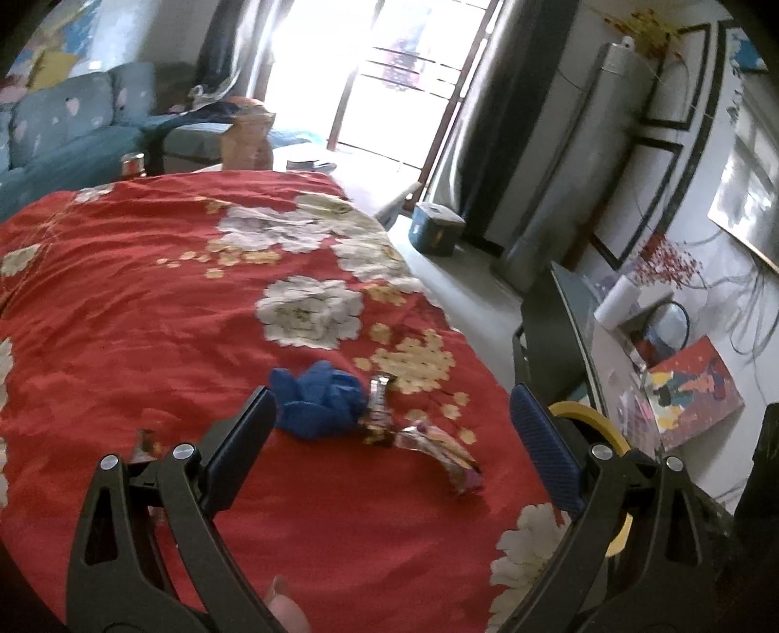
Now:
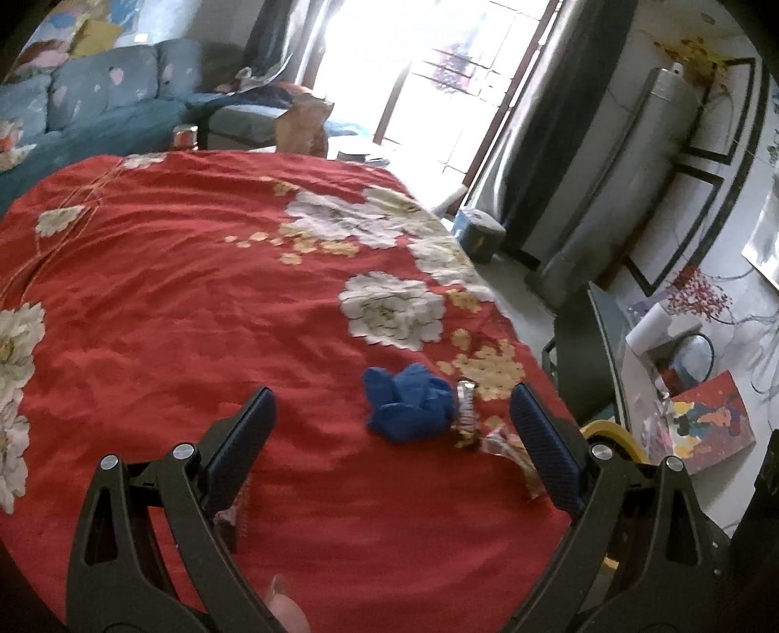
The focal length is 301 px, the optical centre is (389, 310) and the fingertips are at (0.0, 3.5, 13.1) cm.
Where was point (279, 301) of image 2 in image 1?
[201, 314]
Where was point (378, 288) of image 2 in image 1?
[296, 292]
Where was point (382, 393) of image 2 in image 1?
[285, 393]
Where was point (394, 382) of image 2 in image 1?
[296, 382]
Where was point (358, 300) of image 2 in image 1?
[273, 305]
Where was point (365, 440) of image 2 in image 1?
[274, 439]
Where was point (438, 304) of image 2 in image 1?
[356, 300]
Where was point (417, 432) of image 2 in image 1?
[323, 429]
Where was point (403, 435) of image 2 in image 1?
[308, 432]
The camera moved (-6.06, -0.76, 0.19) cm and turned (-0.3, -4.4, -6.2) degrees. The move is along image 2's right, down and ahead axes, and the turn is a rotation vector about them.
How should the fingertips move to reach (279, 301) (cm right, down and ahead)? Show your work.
In image 1: (201, 314)
Lens distortion: too large to triangulate
Estimated depth ≈ 25.5 cm
Right of the camera ≈ -9.8 cm
Down from the camera ≈ -0.8 cm
From the fingertips = (right, down, depth) - fingertips = (-9.8, -0.8, 25.5) - (0.0, 3.5, 13.1) = (-9.8, -4.3, 12.4) cm
Would closing now pinch that exact spot? no
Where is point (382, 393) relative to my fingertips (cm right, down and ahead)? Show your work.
In image 1: (285, 393)
Lens distortion: too large to triangulate
Estimated depth ≈ 20.7 cm
Right of the camera ≈ -0.5 cm
Down from the camera ≈ 5.9 cm
From the fingertips = (right, down, depth) - fingertips = (-0.5, 5.9, 20.7) - (0.0, 3.5, 13.1) = (-0.5, 2.4, 7.6) cm
Would closing now pinch that exact spot? no
